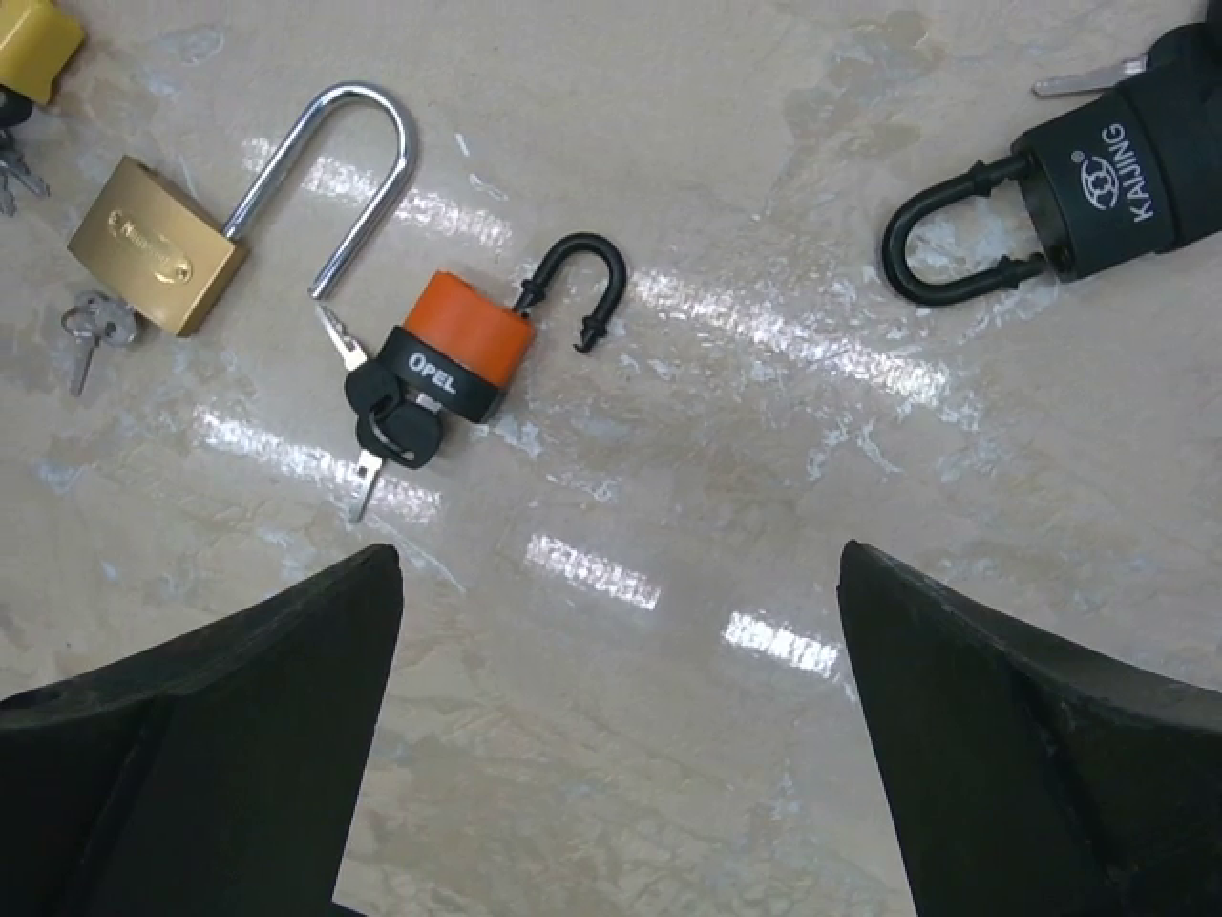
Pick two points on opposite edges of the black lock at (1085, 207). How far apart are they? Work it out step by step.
True size ~ 5.2 cm
Edge pixels: (1035, 128), (1121, 262)
Size in pixels = sqrt((1121 - 1035)**2 + (262 - 128)**2) = 159 px
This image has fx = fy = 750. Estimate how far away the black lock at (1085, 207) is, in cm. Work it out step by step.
Depth = focal length * true size / size in pixels = 750 * 5.2 / 159 = 24.5 cm
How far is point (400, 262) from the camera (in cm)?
29.2
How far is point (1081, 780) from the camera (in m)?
0.07
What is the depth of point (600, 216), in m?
0.28
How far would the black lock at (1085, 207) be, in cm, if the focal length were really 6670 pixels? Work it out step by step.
Depth = focal length * true size / size in pixels = 6670 * 5.2 / 159 = 218.1 cm
